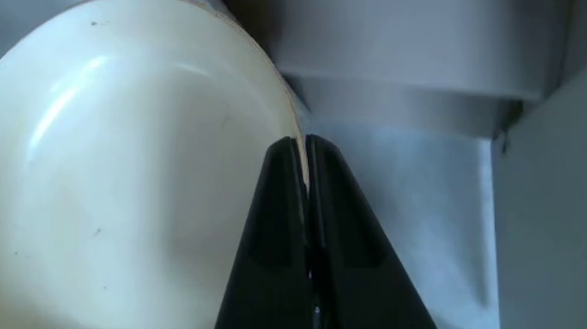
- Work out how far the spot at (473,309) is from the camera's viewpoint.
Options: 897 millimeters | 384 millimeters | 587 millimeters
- 897 millimeters
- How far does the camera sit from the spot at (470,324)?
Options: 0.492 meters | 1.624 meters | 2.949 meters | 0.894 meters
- 0.894 meters
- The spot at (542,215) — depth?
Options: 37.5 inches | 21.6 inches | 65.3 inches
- 21.6 inches
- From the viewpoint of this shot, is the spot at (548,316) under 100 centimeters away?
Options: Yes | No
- Yes
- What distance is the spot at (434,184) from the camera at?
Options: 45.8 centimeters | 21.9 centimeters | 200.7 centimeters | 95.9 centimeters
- 95.9 centimeters
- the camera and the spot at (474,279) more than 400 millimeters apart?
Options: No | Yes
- Yes
